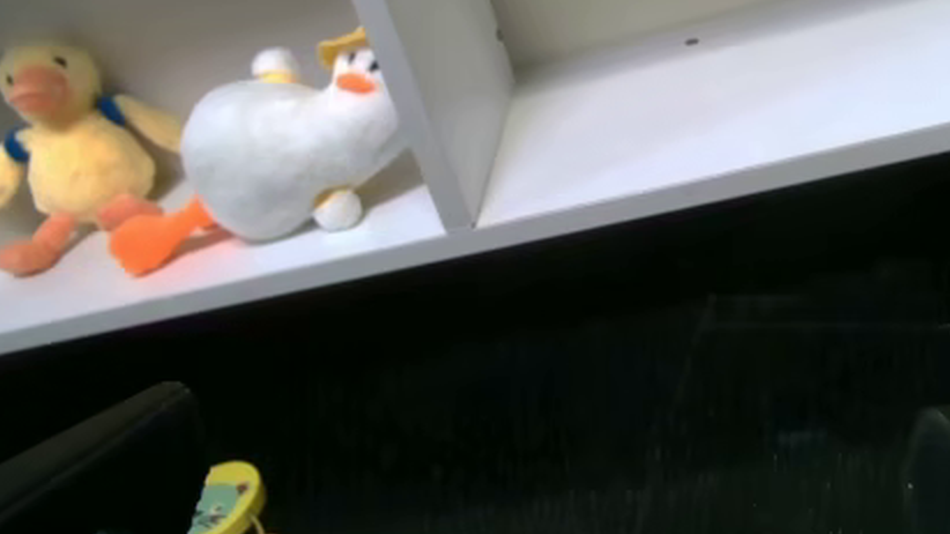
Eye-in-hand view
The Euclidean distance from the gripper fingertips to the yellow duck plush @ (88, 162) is 42.7 centimeters.
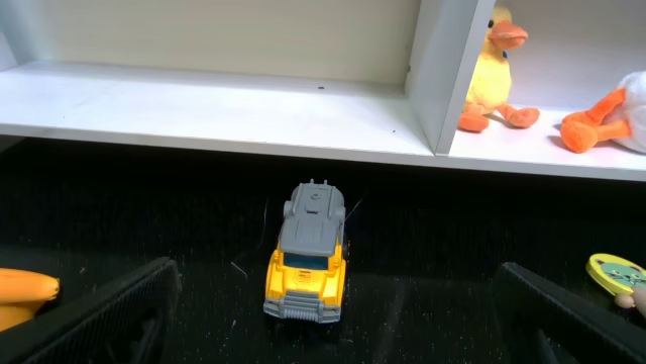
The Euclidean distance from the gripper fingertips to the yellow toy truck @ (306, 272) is 14.1 centimeters.
